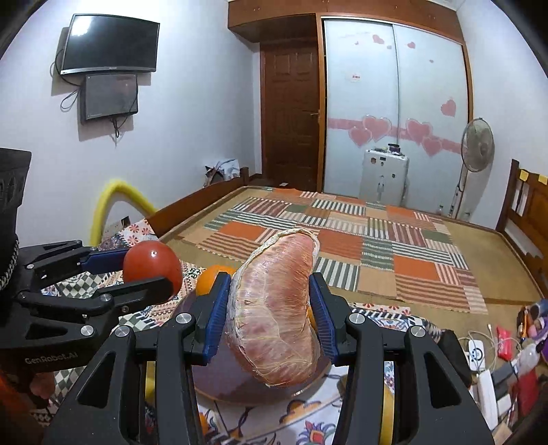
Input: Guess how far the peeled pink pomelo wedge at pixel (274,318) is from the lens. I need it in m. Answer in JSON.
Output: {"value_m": 0.094}
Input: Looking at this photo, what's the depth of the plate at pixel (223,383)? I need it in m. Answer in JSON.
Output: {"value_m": 0.158}
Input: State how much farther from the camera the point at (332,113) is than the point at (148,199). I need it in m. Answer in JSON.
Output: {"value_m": 0.359}
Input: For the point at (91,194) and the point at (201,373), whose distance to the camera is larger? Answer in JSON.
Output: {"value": "point at (91,194)"}
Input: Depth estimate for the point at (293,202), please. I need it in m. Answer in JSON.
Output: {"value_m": 1.138}
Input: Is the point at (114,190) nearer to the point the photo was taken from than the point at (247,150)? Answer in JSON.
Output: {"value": true}
